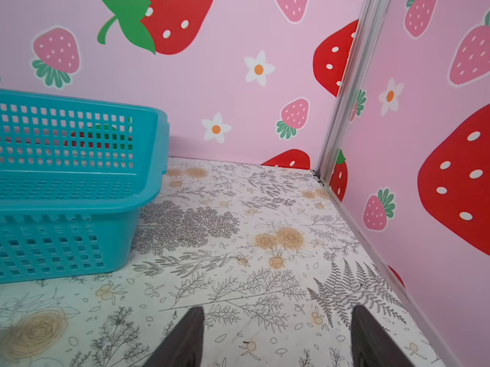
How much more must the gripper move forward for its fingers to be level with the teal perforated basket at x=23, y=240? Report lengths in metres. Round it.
0.10 m
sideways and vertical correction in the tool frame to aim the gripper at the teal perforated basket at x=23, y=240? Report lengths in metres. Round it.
Left: 0.21 m and down: 0.05 m
